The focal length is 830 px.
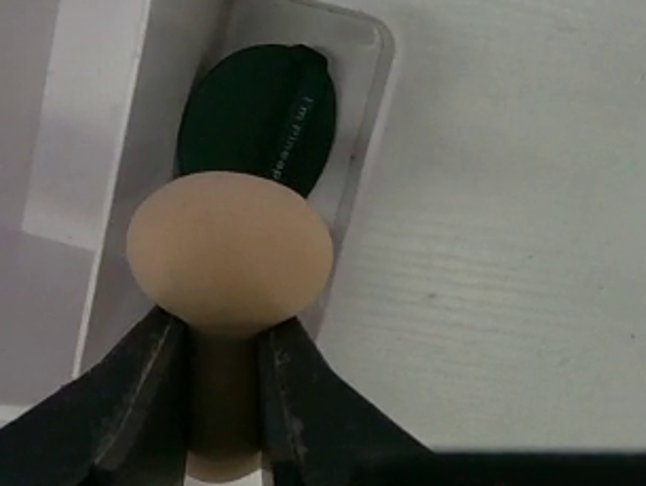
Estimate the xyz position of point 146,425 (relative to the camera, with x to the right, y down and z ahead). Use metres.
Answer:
(-0.019, 0.020, 0.089)

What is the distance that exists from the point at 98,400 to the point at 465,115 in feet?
0.541

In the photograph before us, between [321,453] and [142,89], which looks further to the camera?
[142,89]

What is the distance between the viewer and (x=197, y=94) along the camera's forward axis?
0.201 m

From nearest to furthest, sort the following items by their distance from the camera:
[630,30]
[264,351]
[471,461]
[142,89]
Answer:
[471,461], [264,351], [142,89], [630,30]

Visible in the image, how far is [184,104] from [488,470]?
0.570ft

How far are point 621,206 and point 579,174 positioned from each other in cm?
1.5

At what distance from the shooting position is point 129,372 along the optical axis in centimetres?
10.4

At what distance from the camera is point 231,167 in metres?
0.200

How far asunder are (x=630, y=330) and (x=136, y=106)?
16.7 cm

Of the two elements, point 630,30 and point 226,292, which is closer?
point 226,292

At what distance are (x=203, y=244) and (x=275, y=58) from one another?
93 mm

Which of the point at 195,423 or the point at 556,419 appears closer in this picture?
the point at 195,423

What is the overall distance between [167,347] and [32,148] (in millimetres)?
147

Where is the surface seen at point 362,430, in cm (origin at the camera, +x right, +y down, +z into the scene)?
(0.4, 2.0, 8.8)

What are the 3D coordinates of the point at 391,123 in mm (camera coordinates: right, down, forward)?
(19, -34, 238)

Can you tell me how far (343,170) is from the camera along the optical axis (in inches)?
9.54

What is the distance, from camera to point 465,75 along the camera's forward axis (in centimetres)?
23.2

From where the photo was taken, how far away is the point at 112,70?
235mm

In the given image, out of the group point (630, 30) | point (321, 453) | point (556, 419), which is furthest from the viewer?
point (556, 419)

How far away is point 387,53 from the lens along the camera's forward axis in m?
0.231

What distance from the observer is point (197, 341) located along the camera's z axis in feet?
0.420

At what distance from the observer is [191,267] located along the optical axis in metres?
0.123
